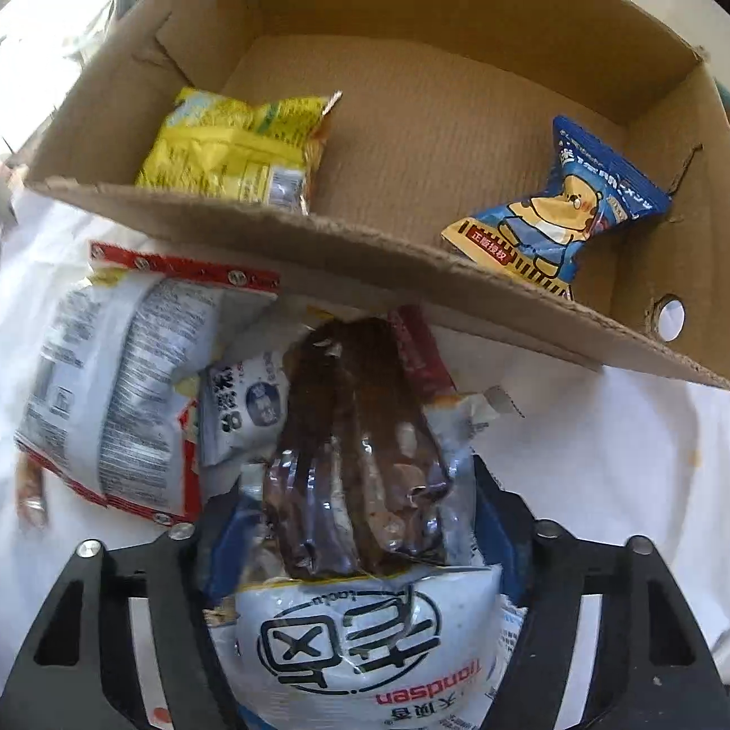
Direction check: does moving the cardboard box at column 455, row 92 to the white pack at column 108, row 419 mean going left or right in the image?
Left

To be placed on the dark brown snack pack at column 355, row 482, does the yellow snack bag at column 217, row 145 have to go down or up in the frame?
Down

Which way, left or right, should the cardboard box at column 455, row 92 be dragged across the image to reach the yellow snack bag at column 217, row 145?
Left

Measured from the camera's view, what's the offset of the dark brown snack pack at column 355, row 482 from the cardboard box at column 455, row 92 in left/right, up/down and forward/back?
Left: 53 mm, down: 184 mm, back: 59 mm

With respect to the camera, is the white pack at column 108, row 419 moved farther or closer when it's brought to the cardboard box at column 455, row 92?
Farther

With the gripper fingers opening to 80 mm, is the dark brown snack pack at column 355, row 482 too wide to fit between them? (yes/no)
No

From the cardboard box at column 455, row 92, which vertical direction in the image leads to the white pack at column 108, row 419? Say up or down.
Down

